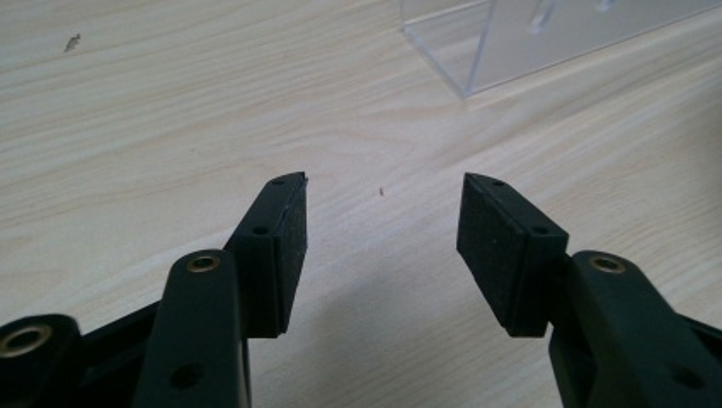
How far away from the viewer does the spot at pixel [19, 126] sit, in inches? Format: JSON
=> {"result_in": 6.7}
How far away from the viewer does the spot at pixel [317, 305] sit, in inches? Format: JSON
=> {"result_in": 5.0}
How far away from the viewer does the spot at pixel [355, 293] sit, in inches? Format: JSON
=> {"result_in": 5.1}
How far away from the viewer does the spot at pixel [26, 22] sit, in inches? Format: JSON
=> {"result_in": 8.4}
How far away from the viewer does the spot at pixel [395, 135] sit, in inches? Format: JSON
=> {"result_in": 6.6}
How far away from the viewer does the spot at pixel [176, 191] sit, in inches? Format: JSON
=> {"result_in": 5.9}
